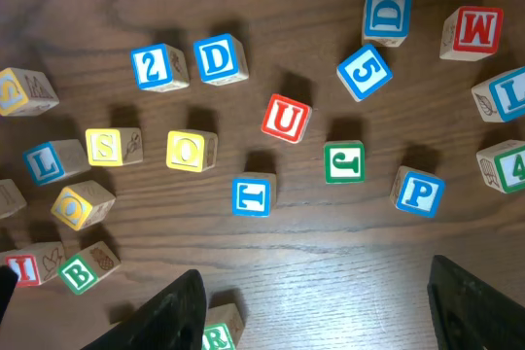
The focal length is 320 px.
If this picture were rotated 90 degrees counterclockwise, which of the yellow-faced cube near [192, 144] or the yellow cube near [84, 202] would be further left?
the yellow-faced cube
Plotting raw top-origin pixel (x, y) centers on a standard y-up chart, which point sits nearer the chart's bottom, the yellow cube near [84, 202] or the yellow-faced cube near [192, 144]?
the yellow-faced cube
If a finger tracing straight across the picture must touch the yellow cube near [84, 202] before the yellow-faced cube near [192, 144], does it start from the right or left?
left
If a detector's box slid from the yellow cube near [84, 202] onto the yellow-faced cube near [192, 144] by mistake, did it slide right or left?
right
